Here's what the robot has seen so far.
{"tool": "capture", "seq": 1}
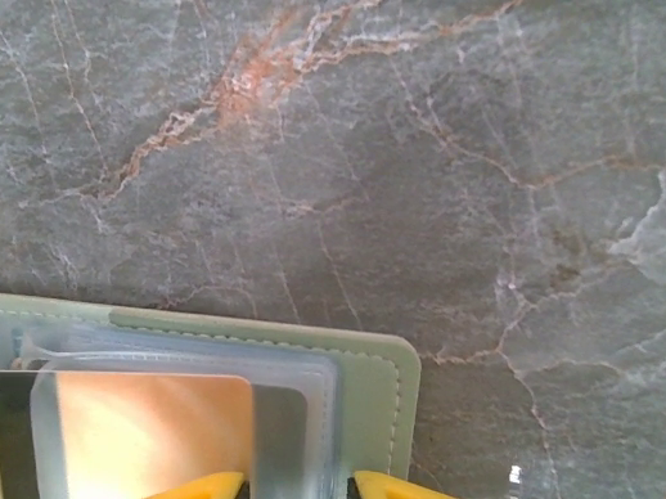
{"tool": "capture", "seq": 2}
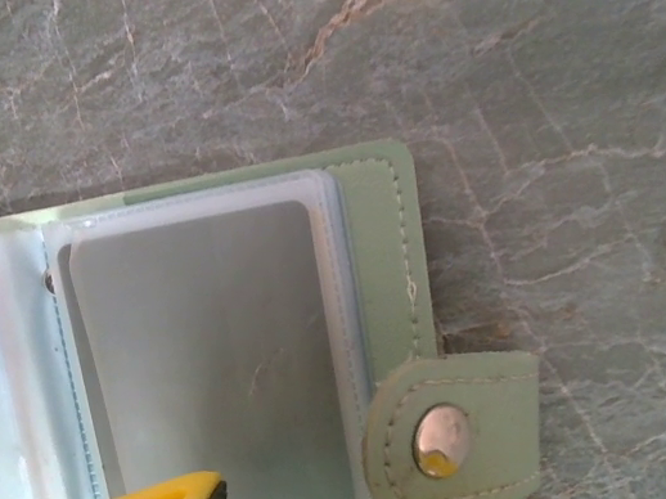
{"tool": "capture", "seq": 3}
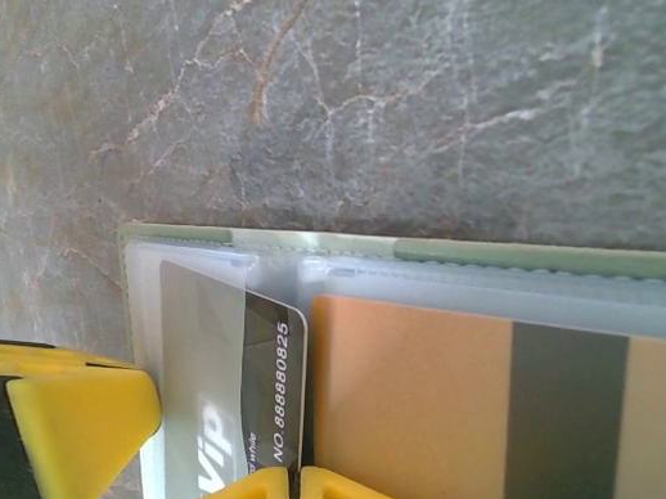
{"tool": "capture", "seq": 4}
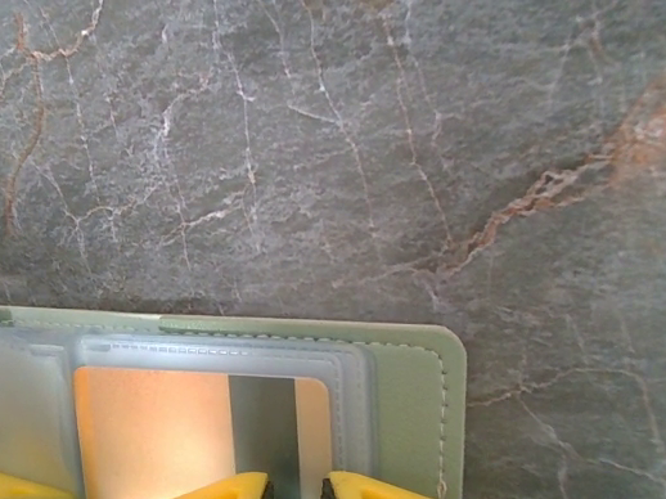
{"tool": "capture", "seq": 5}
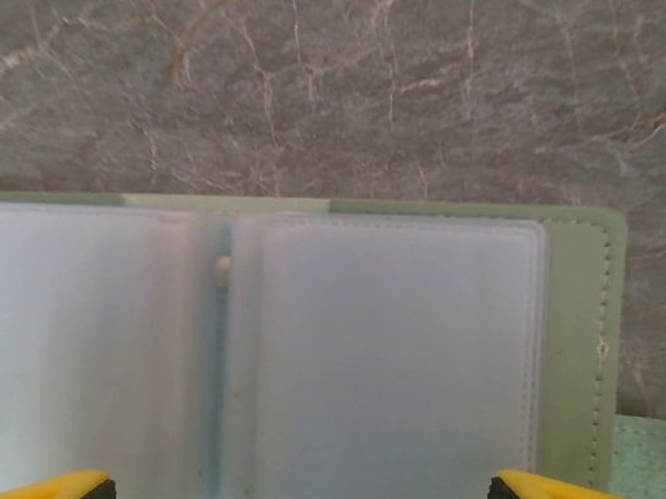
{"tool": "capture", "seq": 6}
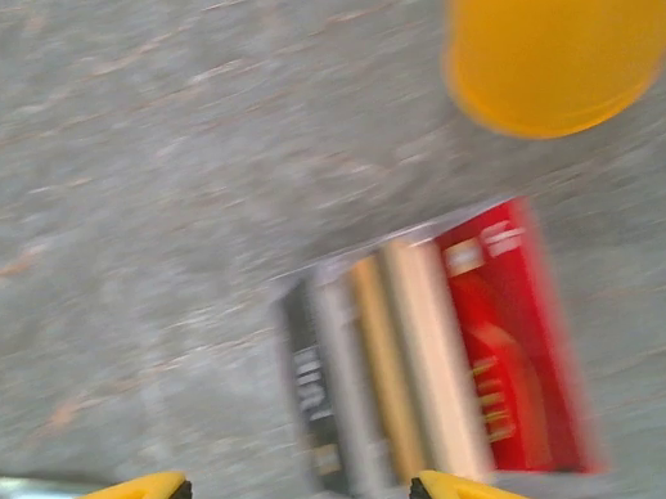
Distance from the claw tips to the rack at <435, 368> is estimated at 9.3cm.
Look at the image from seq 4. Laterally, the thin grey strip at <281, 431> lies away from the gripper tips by 0.4cm left.
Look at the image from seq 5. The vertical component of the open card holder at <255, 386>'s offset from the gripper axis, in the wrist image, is 1.1cm up.
